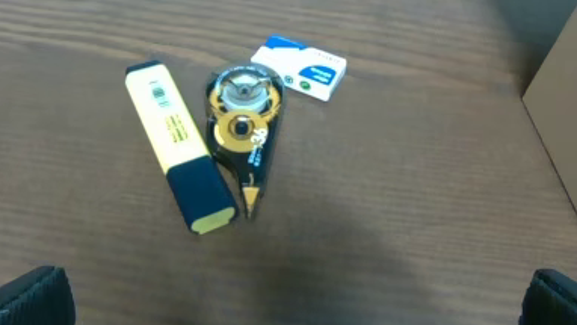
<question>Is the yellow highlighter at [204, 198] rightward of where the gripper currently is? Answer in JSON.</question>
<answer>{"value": false}</answer>
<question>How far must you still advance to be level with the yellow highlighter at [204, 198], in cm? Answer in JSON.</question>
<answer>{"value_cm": 12.4}</answer>
